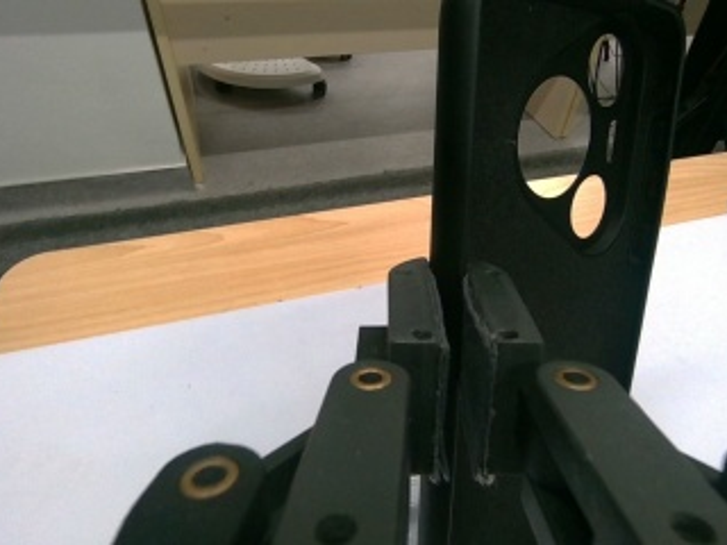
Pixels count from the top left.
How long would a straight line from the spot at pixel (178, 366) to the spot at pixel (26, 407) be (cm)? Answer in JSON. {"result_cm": 6.5}
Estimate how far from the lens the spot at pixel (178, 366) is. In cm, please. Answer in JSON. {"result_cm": 24.6}
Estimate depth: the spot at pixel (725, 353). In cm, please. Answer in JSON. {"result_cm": 25.7}
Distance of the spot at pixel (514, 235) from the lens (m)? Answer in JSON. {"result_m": 0.138}
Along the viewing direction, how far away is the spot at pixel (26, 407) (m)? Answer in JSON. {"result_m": 0.229}
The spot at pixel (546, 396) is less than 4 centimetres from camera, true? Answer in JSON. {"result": false}
